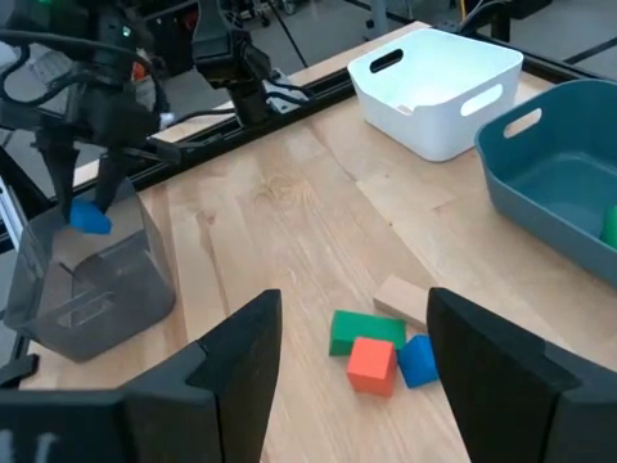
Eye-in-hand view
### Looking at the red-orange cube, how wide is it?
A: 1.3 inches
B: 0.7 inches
A

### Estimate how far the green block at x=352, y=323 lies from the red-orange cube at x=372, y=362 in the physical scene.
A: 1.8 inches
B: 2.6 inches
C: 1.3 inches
A

